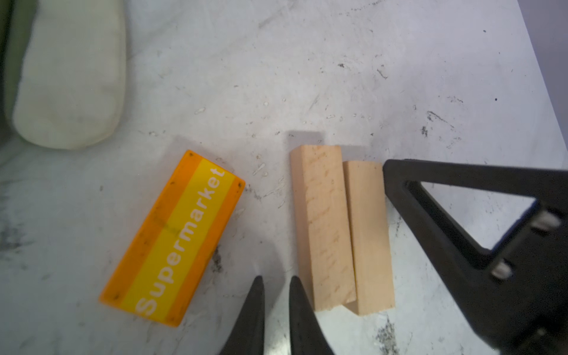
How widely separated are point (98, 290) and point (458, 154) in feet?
0.822

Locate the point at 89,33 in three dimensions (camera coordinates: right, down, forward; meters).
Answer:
(-0.077, -0.054, 0.081)

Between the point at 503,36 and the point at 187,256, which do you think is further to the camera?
the point at 503,36

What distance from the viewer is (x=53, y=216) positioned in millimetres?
76

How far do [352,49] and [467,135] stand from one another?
0.133 metres

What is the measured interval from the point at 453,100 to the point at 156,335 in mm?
260

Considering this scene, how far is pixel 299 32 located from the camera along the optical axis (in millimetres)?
128

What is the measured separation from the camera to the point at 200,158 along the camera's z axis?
0.084 metres

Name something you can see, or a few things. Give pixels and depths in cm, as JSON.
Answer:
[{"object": "orange block", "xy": [172, 240], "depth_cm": 7.6}]

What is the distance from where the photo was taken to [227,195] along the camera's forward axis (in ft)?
0.282

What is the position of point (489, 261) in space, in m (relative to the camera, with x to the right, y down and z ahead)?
(0.087, 0.033, 0.082)

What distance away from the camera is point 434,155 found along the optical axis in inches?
6.28

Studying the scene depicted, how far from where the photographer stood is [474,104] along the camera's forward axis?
0.190 meters

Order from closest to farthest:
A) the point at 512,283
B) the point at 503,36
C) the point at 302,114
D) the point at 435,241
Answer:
the point at 512,283
the point at 435,241
the point at 302,114
the point at 503,36

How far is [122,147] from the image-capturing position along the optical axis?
3.42 inches

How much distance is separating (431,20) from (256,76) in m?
0.185

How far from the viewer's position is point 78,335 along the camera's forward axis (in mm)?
74

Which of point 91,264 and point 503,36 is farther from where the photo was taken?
point 503,36
